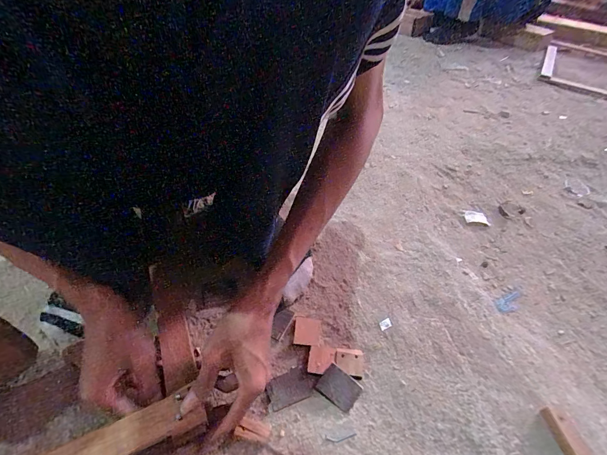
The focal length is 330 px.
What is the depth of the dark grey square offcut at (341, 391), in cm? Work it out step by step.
Opposite edges: (322, 374), (356, 401)
Real span ≈ 5.3 cm
Apparent span = sqrt((356 - 322)^2 + (401 - 374)^2) = 43 px
Depth = focal length * real span / apparent span = 330 * 5.3 / 43 = 40.7 cm
